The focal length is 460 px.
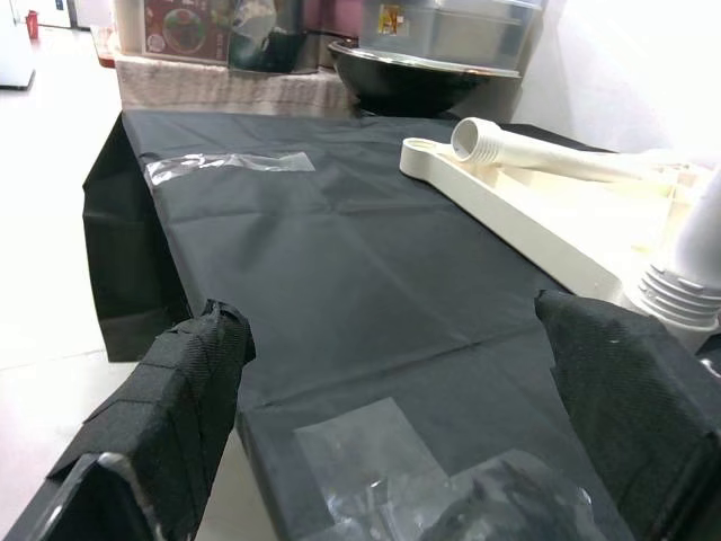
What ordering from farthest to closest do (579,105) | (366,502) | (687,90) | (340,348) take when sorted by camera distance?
1. (579,105)
2. (687,90)
3. (340,348)
4. (366,502)

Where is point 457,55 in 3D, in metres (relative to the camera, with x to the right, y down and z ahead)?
(0.176, -0.412, 0.898)

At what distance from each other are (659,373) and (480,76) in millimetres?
948

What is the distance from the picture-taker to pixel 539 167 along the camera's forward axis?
0.512 meters

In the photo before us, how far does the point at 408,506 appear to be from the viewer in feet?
0.574

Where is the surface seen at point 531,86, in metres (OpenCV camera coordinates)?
(0.350, -0.386, 0.983)

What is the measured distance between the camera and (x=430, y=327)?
28.2 centimetres

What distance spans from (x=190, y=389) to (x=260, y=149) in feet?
1.573

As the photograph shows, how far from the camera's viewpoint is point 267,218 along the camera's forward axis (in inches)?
14.60

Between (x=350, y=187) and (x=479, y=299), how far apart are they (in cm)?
19.5

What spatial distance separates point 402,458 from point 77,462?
158 millimetres

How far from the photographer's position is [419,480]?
186 mm

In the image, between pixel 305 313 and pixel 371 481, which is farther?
pixel 305 313

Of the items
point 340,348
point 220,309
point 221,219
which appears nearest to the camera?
point 220,309

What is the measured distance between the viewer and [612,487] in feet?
0.255

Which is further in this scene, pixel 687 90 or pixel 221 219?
pixel 687 90

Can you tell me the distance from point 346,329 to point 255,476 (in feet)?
0.316

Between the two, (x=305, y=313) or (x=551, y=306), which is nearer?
(x=551, y=306)

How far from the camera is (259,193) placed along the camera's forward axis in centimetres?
40.7

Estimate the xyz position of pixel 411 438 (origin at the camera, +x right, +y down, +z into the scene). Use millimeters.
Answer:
(19, 78, 204)

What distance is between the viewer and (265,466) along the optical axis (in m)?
0.192

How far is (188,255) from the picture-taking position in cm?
32.4
